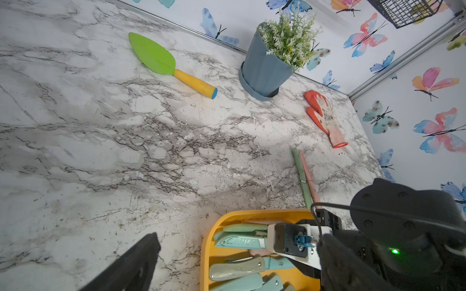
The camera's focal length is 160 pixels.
wrist-cam fingertip alignment to the green knife at column 227, row 271 (centimeters; use signs: + is left and down): (+1.2, +18.1)
the green knife at column 227, row 271 depth (centimeters): 24.9
the yellow handle at column 191, row 81 from gripper fingertips (centimeters): 34.5
